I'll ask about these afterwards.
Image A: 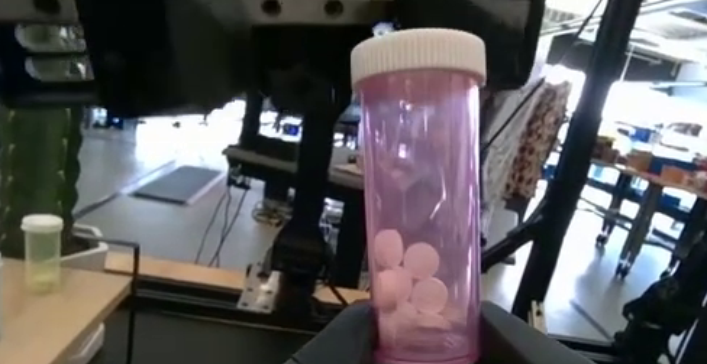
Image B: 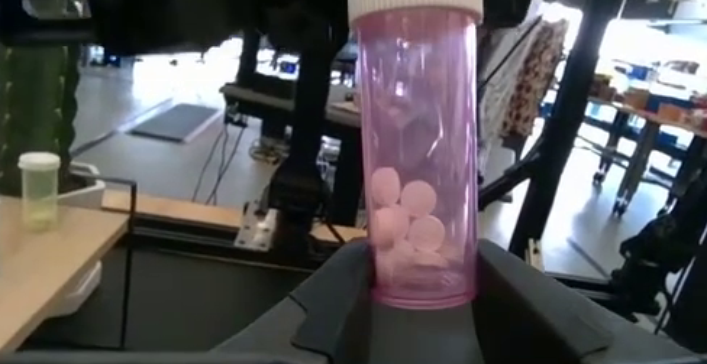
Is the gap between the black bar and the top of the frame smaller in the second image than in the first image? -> Yes
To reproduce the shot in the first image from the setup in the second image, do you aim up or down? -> Up
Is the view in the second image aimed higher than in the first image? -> No
